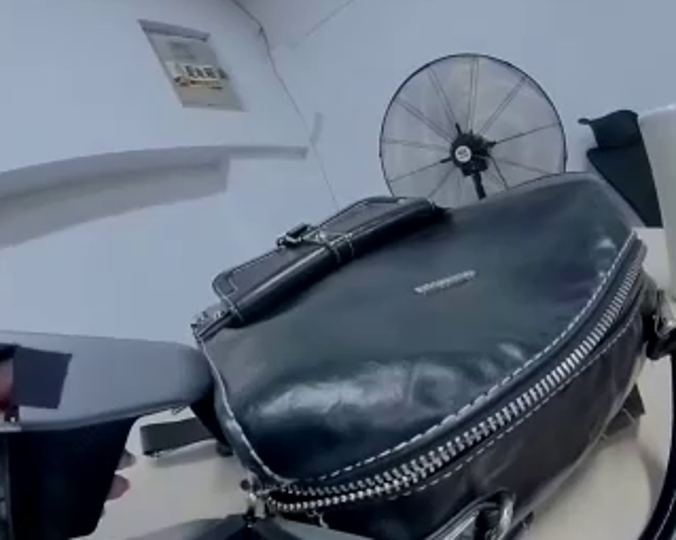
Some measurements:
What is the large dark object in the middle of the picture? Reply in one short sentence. It is a black bag with a zipper.
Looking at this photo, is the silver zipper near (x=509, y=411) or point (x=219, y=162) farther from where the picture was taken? point (x=219, y=162)
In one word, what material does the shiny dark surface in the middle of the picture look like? Leather
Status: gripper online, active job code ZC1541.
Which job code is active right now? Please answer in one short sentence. The active job code is ZC1541.
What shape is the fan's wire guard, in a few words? Round, like a circle
